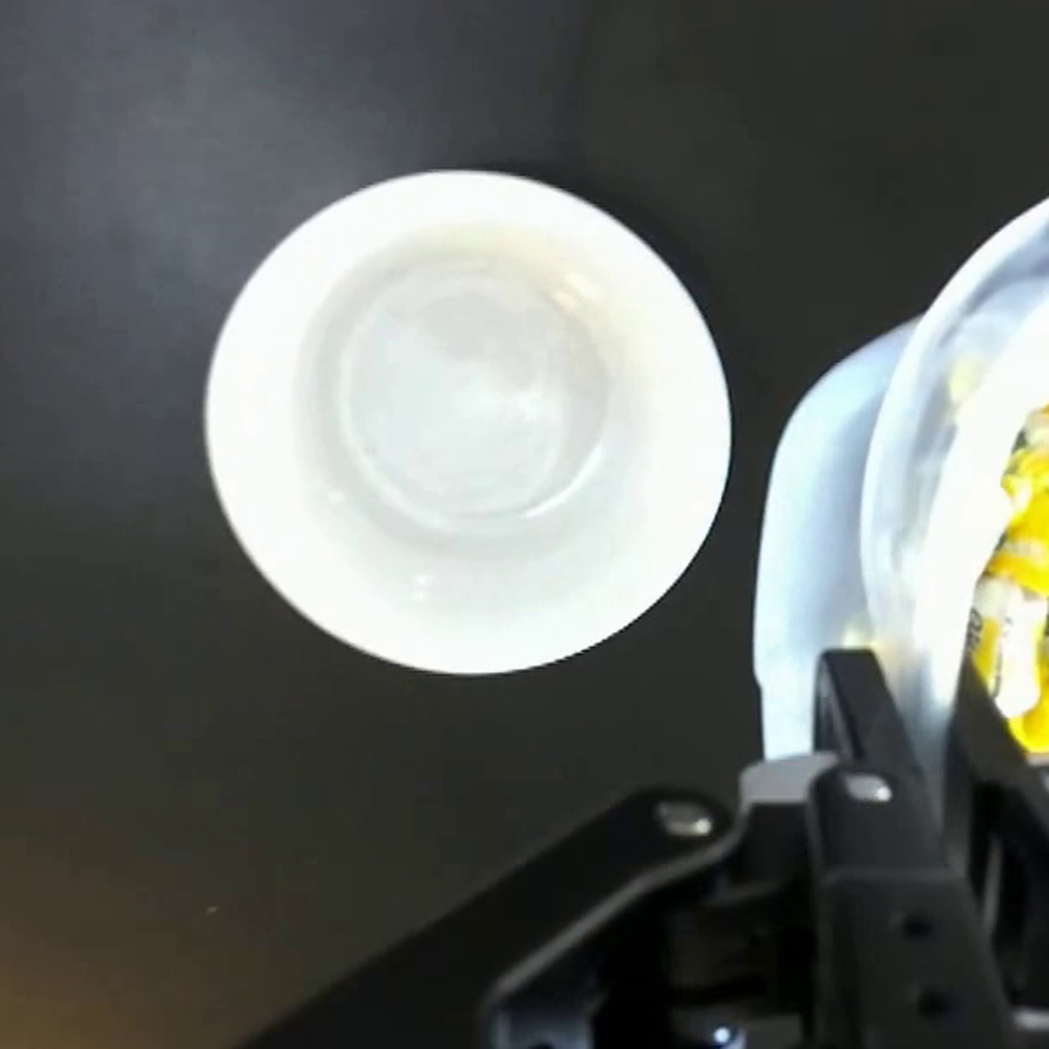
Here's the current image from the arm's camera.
The white bowl located at (466, 420) — depth, in mm? Reply in plain English. Depth: 472mm.
the white bowl located at (466, 420), width
Answer in mm. Reply in plain English. The white bowl located at (466, 420): about 163mm.
